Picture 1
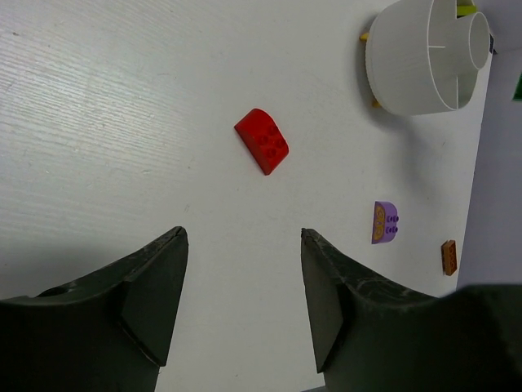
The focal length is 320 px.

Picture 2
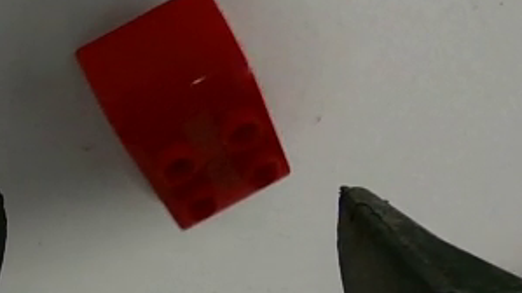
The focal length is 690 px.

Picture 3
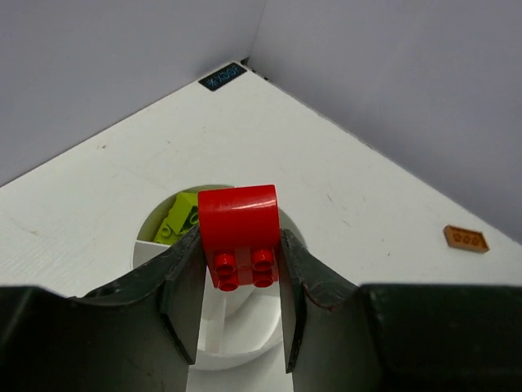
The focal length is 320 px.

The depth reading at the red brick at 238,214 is 13 cm.
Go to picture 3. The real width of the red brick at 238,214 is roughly 3 cm.
